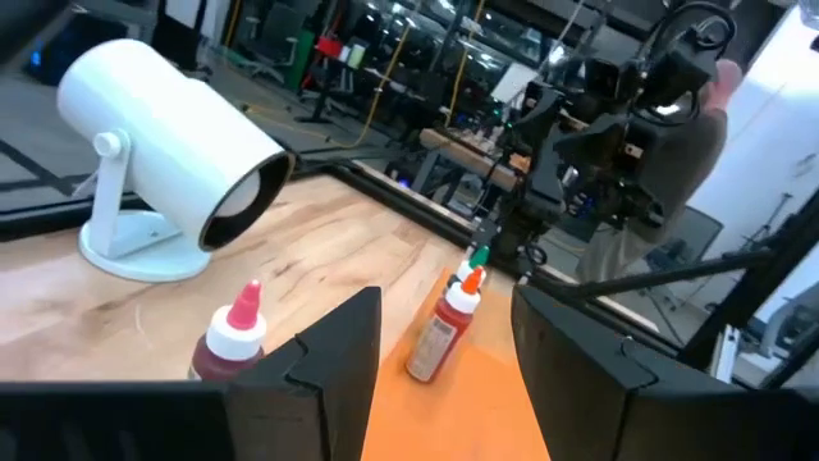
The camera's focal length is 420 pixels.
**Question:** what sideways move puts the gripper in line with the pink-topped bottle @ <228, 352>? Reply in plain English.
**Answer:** Taken left-right from the claw, the pink-topped bottle @ <228, 352> is located 10.2 cm to the left.

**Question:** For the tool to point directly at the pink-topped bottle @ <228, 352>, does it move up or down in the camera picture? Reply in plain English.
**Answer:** To aim directly at the pink-topped bottle @ <228, 352>, the end effector must shift, in its own camera frame, down.

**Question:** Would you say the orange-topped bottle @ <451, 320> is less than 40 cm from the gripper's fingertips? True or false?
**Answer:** True

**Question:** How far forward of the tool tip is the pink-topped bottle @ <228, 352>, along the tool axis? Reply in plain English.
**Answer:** The axial distance from the jaws to the pink-topped bottle @ <228, 352> is 7.7 cm.

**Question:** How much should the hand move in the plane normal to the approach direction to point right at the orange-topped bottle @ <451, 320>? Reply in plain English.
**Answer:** To center the orange-topped bottle @ <451, 320> on the tool axis, the gripper moves 2.2 cm to the right and 13.8 cm down.

